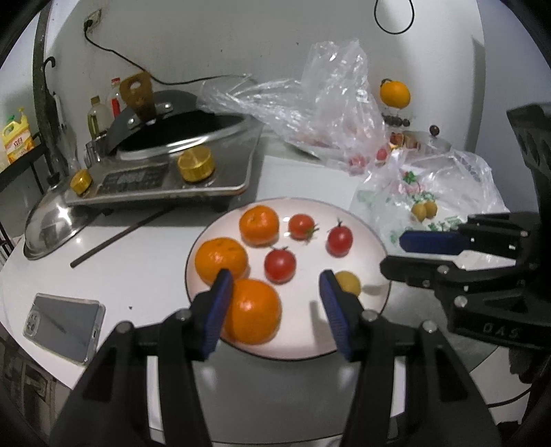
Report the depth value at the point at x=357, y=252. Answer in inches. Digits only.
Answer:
7.6
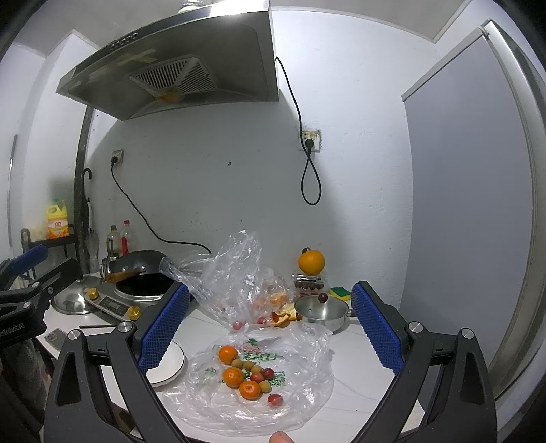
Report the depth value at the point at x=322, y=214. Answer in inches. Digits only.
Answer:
32.7
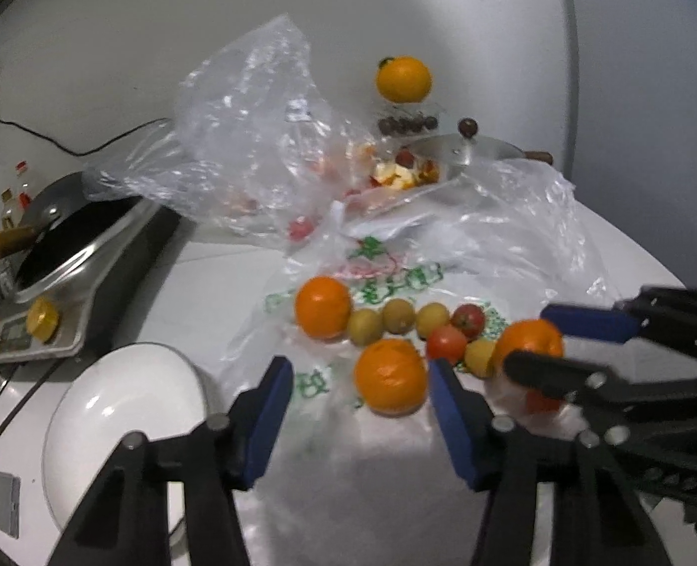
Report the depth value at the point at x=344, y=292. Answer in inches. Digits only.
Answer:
8.6
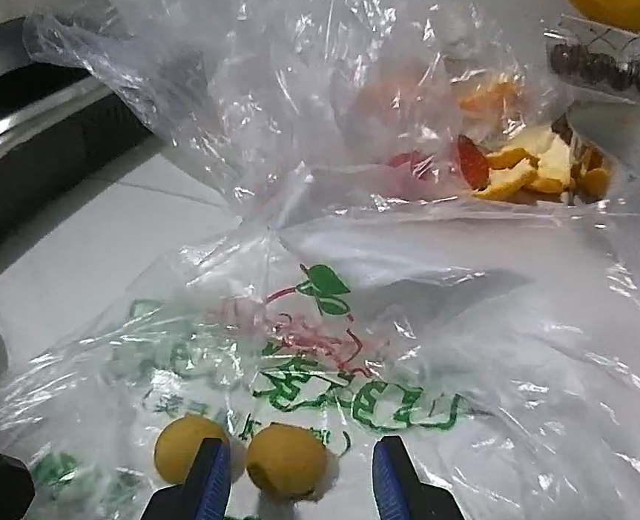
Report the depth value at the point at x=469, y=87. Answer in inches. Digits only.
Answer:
12.1
